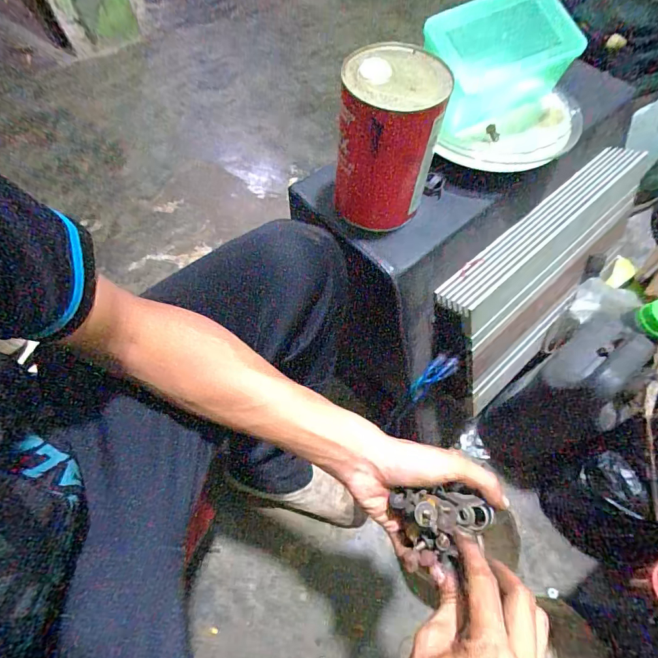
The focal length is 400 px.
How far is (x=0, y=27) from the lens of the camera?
128.7cm

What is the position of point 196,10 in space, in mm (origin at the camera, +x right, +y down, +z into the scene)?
(-427, -1022, 1270)

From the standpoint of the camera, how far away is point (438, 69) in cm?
35.0

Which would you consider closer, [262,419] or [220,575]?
[262,419]

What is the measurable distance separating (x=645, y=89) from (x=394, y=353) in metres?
1.326

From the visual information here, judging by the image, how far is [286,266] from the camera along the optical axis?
0.437 m

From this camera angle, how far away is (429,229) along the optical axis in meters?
0.468

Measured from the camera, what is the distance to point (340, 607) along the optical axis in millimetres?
618

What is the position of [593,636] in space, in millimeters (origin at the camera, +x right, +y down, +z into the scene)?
(357, 415, 546)

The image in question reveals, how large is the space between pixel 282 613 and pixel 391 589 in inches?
6.71

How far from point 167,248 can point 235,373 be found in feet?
2.286

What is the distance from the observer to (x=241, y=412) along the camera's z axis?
34.3cm

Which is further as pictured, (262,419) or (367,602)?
(367,602)

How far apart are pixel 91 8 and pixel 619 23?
5.150 feet

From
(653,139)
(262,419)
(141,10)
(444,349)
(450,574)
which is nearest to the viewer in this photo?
(450,574)

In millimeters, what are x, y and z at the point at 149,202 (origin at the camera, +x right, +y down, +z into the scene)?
(-454, -320, 1011)

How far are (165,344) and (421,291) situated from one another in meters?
0.286

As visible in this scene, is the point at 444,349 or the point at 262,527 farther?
the point at 262,527

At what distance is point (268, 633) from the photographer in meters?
0.602

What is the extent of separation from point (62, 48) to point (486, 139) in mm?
1482

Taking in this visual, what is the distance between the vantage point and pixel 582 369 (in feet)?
1.670

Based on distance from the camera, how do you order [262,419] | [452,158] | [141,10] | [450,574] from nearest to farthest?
[450,574] < [262,419] < [452,158] < [141,10]

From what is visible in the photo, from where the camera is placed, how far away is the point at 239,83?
4.001 ft
